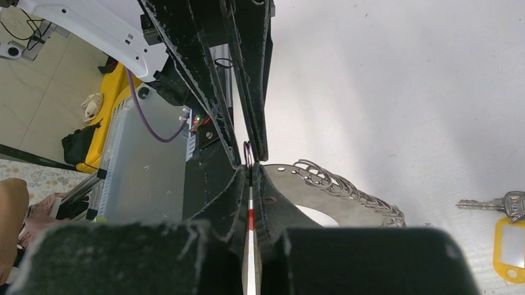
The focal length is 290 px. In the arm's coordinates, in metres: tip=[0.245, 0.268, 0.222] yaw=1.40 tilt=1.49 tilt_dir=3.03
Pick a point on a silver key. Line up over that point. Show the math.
Silver key: at (509, 205)
Where the gripper would land: (393, 245)
Offset right in the picture ≈ 0.098 m
Offset up in the picture ≈ 0.015 m
Picture right, in the arm's axes = (cos(yaw), sin(yaw)) = (cos(1.40), sin(1.40)) = (0.170, 0.985)
Picture up, in the arm's axes = (-sin(yaw), cos(yaw)) = (-0.985, 0.170)
Move = offset right · picture right + offset up · picture up = 0.098 · (0.170, 0.985) + 0.015 · (-0.985, 0.170) = (0.002, 0.099) m
Target = tip + move = (0.245, 0.268) + (0.002, 0.099) = (0.247, 0.367) m
Distance to move = √(0.002² + 0.099²) = 0.099 m
Lined up before the move (within 0.02 m)? 0.099 ≥ 0.02, so no
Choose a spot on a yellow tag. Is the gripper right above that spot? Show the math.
Yellow tag: at (513, 256)
Where the gripper would land: (393, 245)
Offset right in the picture ≈ 0.085 m
Offset up in the picture ≈ -0.022 m
Picture right, in the arm's axes = (cos(yaw), sin(yaw)) = (cos(1.40), sin(1.40)) = (0.170, 0.985)
Picture up, in the arm's axes = (-sin(yaw), cos(yaw)) = (-0.985, 0.170)
Move = offset right · picture right + offset up · picture up = 0.085 · (0.170, 0.985) + (-0.022) · (-0.985, 0.170) = (0.036, 0.080) m
Target = tip + move = (0.245, 0.268) + (0.036, 0.080) = (0.281, 0.348) m
Distance to move = √(0.036² + 0.080²) = 0.088 m
Lined up (within 0.02 m)? 0.088 ≥ 0.02, so no
